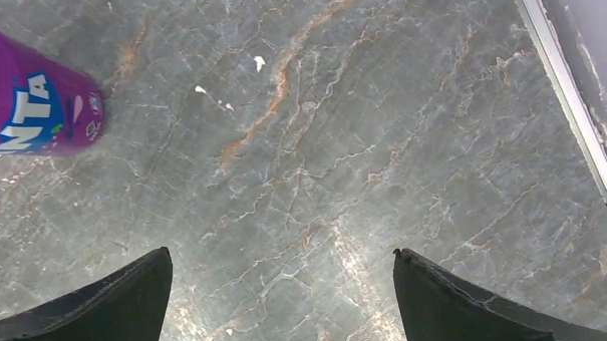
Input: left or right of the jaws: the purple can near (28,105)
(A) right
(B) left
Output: B
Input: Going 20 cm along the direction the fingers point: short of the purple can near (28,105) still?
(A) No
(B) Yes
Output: A
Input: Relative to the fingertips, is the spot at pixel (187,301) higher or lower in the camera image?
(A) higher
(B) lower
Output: B
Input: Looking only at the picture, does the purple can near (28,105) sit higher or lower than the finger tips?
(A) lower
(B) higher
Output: B
